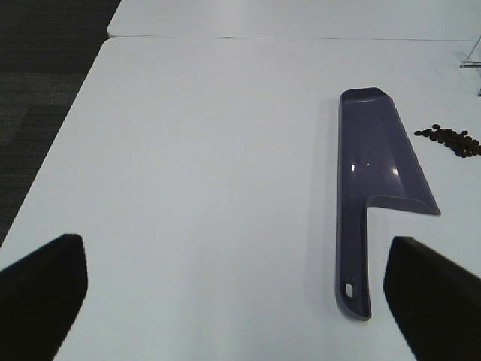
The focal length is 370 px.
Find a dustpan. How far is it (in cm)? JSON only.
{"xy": [376, 166], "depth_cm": 45.8}
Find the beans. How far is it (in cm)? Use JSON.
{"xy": [451, 138], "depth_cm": 49.5}
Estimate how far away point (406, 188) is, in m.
0.437
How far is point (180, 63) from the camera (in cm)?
61.2
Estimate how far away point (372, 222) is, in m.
0.416
